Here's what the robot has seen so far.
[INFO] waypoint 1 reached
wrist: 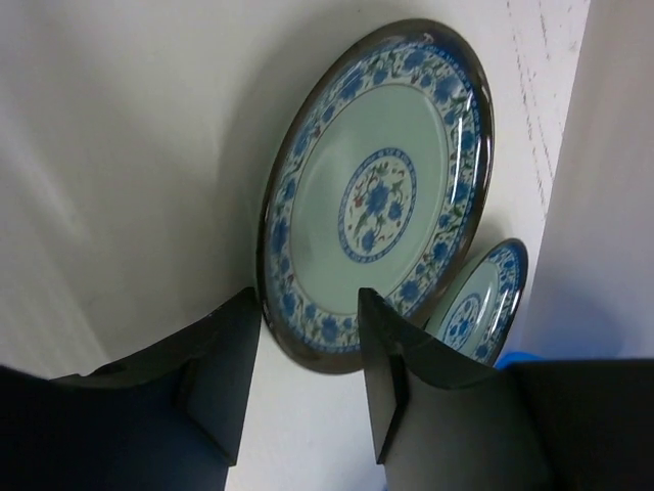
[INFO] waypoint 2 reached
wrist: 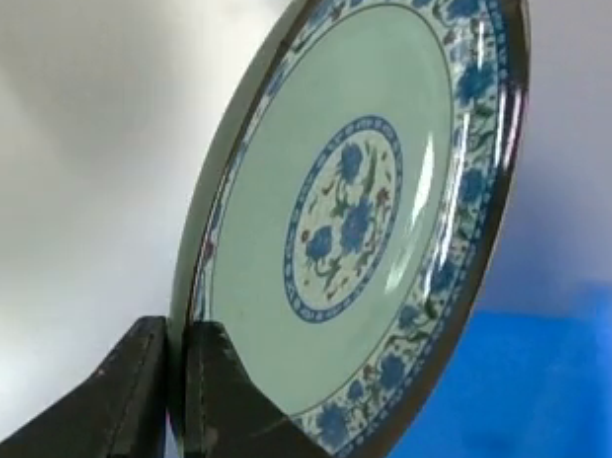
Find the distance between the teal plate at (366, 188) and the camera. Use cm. 17.1
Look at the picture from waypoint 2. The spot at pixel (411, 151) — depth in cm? 17.9
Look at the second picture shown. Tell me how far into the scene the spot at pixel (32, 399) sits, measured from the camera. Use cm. 25.4
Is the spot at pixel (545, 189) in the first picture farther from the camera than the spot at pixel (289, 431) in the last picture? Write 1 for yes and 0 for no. 1
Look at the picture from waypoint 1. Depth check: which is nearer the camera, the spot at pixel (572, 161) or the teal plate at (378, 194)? teal plate at (378, 194)
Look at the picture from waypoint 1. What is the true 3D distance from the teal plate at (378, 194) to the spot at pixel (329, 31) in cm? 7.1
